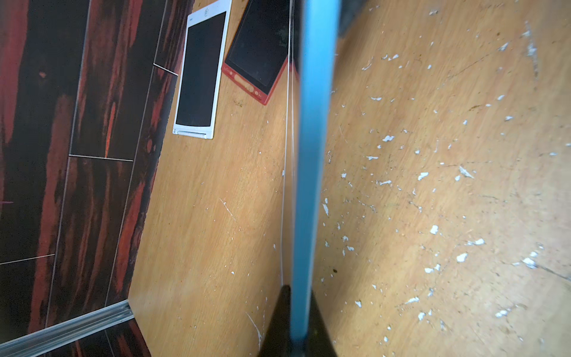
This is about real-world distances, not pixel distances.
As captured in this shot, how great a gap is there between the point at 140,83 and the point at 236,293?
18.97 inches

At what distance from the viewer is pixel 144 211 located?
55.4 cm

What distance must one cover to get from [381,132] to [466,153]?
0.073m

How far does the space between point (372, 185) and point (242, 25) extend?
1.051 feet

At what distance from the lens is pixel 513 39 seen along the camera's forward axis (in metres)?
0.161

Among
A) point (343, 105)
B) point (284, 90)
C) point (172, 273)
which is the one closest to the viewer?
point (343, 105)

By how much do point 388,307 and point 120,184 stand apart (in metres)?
0.618

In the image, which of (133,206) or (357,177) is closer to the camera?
(357,177)

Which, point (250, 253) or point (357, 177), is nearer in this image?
point (357, 177)

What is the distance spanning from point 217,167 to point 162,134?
0.265 m

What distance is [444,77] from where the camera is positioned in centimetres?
18.5

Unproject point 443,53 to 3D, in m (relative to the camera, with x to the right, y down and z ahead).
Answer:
(0.140, -0.111, 0.186)

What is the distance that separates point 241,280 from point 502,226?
0.316m

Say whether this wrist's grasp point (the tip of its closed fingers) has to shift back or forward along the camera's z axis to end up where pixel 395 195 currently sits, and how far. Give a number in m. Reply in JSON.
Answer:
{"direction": "forward", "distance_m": 0.108}

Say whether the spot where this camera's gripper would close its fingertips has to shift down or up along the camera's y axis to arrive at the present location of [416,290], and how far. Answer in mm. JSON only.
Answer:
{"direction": "down", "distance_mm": 48}

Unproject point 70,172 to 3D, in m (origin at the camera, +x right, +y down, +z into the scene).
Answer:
(-0.477, -0.016, 0.430)

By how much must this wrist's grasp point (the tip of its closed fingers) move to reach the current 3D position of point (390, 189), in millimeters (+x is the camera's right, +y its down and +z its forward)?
(101, -41, 111)

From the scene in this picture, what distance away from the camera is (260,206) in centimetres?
30.0

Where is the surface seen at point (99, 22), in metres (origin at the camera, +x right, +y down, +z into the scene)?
(-0.371, -0.284, 0.384)

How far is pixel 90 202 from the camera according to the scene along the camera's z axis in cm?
47.3

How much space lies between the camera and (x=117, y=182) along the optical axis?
0.496 metres

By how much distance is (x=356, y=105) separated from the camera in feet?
0.745

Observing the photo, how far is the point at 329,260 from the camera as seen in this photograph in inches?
9.41

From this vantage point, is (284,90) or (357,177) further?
(284,90)

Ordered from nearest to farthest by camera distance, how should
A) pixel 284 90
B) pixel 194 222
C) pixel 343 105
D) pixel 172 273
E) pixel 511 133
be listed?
pixel 511 133 → pixel 343 105 → pixel 284 90 → pixel 194 222 → pixel 172 273

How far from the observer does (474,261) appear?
0.558 ft

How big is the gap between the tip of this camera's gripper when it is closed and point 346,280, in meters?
0.157
